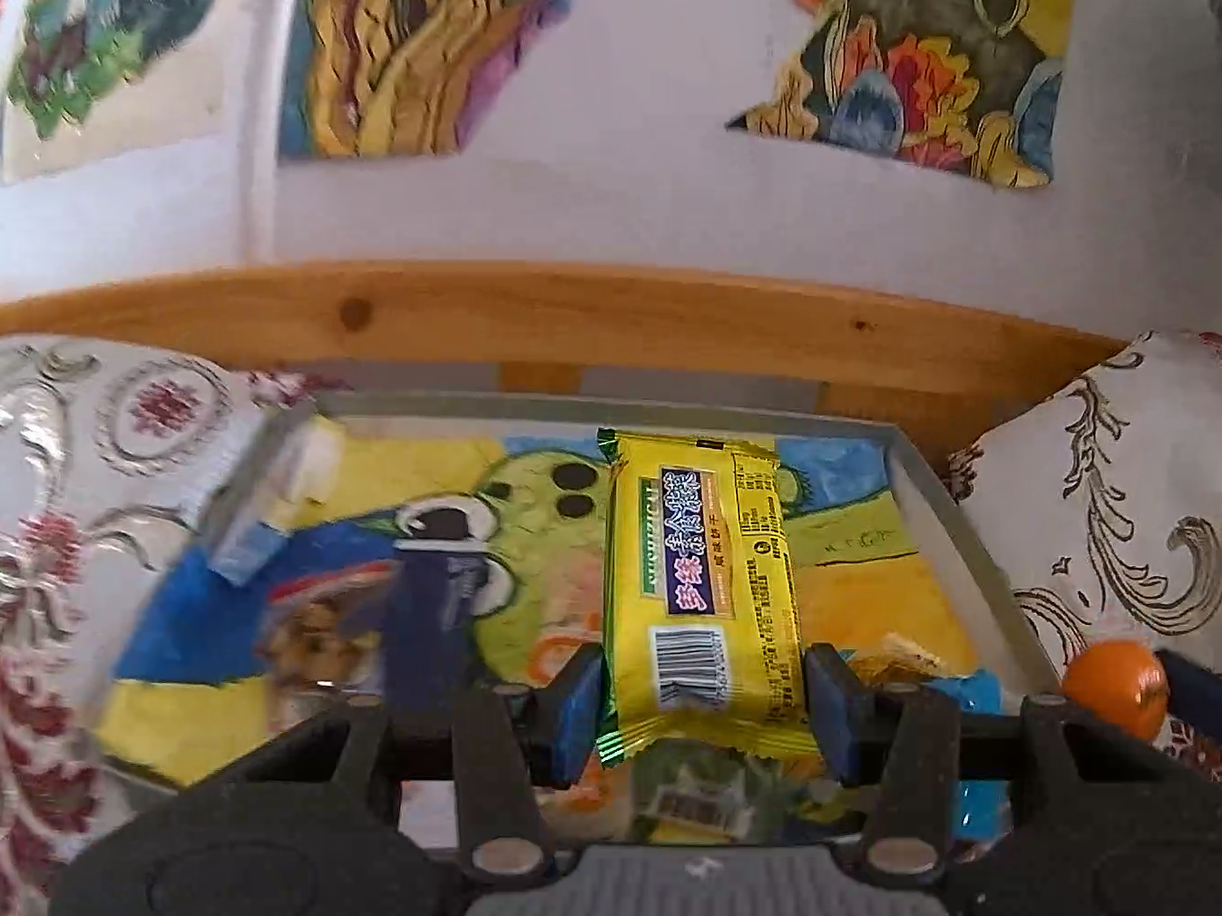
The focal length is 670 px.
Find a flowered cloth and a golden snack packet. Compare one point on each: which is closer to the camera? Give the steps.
Flowered cloth: at (1171, 503), depth ≈ 27.3 cm
Golden snack packet: at (702, 630), depth ≈ 15.6 cm
Depths: 15.6 < 27.3
Answer: golden snack packet
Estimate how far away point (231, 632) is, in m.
0.224
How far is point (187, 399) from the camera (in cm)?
25.9
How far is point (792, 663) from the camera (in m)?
0.153
